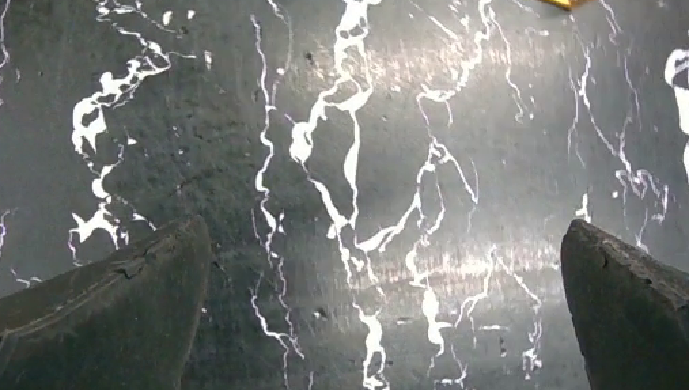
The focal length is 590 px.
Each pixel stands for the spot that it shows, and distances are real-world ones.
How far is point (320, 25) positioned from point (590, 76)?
15.2cm

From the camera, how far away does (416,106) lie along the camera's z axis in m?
0.31

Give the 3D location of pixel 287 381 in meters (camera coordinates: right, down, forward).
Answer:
(-0.029, 0.097, 0.318)

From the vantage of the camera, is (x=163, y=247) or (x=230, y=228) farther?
(x=230, y=228)

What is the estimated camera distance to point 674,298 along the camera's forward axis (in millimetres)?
89

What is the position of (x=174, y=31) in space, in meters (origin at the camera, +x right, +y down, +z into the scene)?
(-0.086, -0.083, 0.301)

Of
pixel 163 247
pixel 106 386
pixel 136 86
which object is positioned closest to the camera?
pixel 106 386

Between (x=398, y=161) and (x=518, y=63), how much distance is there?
0.279 feet

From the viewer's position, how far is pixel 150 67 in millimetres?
302

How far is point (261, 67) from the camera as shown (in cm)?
30.5

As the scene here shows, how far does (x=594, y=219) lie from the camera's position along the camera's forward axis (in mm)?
320

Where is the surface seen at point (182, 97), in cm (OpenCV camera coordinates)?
(-8.1, -5.0, 30.4)

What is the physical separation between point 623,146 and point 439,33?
12.2 centimetres

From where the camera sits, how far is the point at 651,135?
31.8 cm

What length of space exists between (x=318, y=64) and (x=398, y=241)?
0.336 ft

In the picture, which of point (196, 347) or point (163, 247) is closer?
point (163, 247)

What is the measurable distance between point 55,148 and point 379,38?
6.81 inches

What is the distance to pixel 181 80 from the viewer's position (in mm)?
303

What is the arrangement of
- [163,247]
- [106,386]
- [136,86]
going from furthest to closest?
[136,86] → [163,247] → [106,386]

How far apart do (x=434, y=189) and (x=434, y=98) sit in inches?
1.92

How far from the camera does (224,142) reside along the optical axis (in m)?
0.31

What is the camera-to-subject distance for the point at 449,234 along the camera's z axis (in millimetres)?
316
